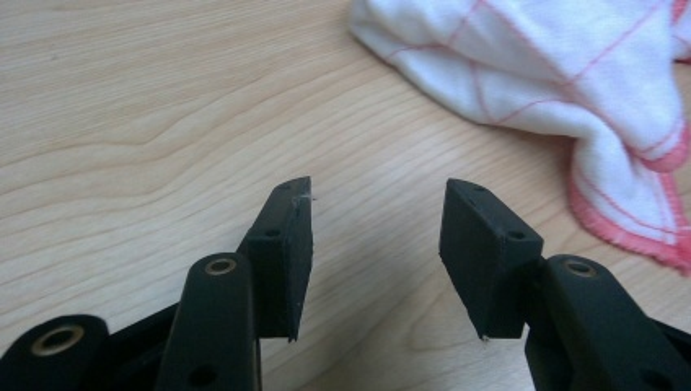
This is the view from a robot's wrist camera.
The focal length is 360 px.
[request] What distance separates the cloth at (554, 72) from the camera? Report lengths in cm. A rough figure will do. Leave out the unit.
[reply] 13
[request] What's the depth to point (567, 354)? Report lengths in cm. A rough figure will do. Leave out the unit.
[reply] 6
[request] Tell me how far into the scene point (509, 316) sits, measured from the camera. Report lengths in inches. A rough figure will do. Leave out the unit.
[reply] 3
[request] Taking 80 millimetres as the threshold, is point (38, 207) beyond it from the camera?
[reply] yep
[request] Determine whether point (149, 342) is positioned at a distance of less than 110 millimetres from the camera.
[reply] yep
